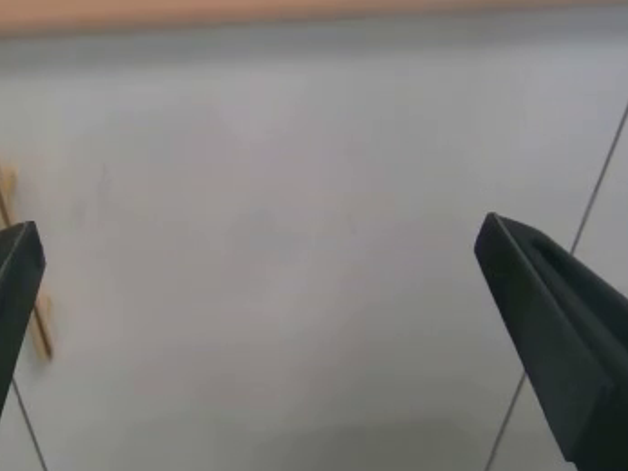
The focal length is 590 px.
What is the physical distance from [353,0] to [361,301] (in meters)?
0.18

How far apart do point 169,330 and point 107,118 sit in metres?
0.14

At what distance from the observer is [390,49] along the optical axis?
28.0 centimetres

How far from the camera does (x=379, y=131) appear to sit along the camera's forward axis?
0.30m

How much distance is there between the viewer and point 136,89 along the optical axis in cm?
27.6

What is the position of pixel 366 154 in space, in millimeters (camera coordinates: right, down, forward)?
(25, -41, 312)

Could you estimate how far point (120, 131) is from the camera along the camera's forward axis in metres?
0.29

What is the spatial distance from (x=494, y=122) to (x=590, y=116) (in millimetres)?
51

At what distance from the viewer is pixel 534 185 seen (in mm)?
351

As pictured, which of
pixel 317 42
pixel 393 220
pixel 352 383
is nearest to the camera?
pixel 317 42

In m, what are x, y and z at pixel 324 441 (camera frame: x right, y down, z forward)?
(0.008, 0.162, 0.468)

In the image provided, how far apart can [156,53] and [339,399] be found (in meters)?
0.28

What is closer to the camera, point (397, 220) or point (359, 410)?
point (397, 220)

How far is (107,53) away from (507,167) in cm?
21.4

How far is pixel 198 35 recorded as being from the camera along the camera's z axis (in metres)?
0.26

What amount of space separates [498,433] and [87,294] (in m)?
0.36

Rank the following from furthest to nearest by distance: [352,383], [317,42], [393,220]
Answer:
[352,383] → [393,220] → [317,42]

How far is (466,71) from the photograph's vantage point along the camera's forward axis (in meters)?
0.29

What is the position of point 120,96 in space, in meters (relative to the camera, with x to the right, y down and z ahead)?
(-0.093, -0.067, 0.278)

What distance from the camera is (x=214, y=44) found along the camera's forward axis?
26.7cm

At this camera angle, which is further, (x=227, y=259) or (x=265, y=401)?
(x=265, y=401)

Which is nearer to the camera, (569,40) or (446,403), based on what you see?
(569,40)

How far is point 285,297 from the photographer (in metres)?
0.36
